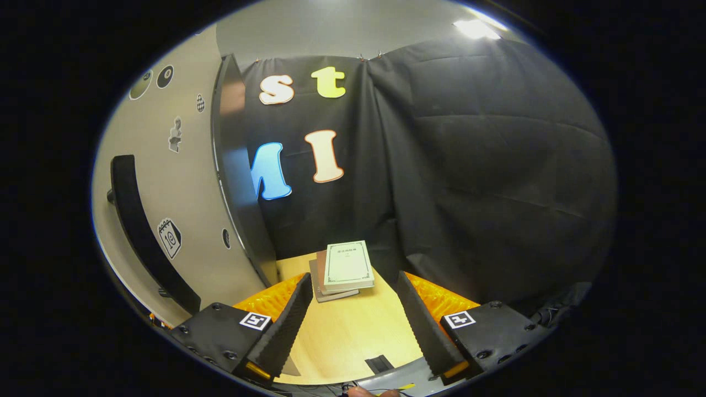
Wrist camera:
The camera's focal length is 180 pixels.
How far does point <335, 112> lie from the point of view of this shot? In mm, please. The range from the camera to point <335, 112> is 902mm.
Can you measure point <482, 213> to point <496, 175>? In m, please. Straight-line distance, point <482, 213> to point <496, 175>: 0.185m.
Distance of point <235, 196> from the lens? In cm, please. From the viewpoint of this photo, point <235, 196> is 36.8cm away.
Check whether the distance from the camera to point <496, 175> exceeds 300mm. yep
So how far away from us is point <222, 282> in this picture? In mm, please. Point <222, 282> is at a depth of 203mm.
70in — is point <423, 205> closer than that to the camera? yep
